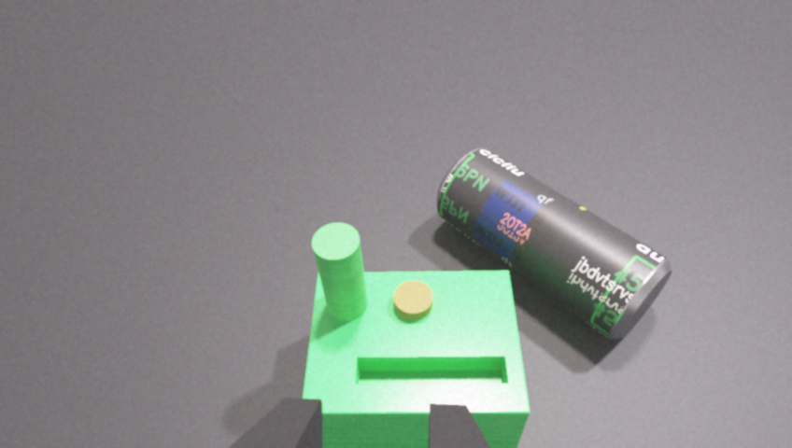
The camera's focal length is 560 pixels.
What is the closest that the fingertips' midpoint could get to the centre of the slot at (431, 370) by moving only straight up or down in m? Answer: 0.073
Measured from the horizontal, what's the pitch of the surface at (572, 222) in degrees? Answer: 4
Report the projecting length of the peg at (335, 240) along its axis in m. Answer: 0.049
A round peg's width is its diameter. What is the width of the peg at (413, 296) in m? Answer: 0.019
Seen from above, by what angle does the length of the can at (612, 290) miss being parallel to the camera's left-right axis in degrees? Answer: 46
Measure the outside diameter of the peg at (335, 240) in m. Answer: 0.020
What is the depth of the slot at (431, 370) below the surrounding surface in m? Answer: 0.014
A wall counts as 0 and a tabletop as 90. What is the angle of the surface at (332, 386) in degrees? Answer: 90
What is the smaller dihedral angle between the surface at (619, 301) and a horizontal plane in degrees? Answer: 52
